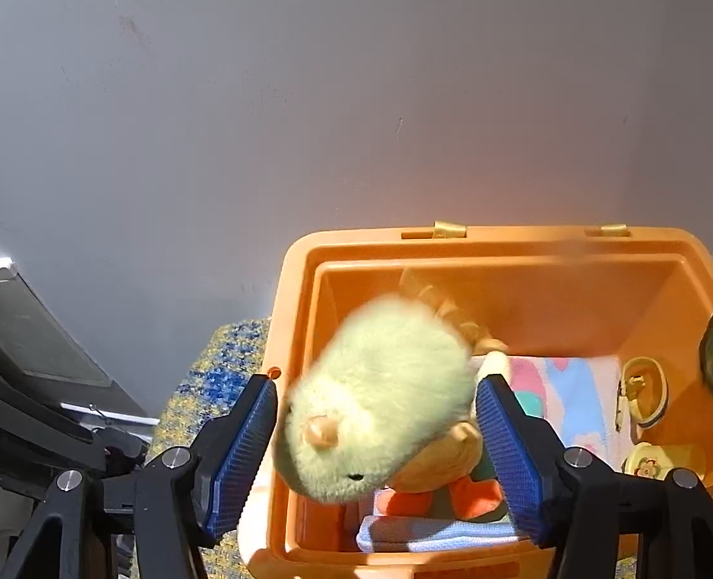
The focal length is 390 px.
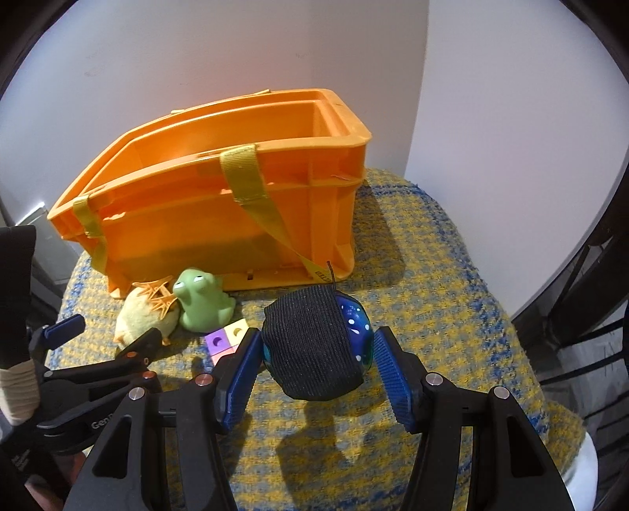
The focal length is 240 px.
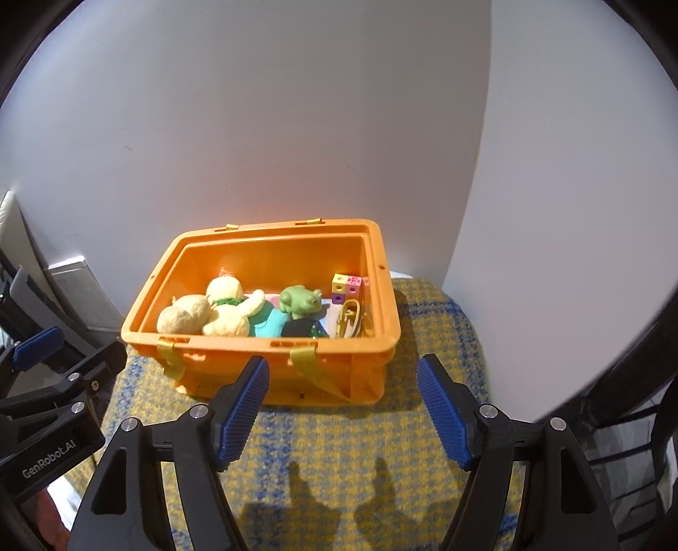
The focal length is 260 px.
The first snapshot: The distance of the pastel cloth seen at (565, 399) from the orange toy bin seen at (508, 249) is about 144 mm.
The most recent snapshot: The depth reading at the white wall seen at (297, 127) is 290 mm.
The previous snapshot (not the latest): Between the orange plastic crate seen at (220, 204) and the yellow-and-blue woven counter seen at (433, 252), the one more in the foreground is the orange plastic crate.
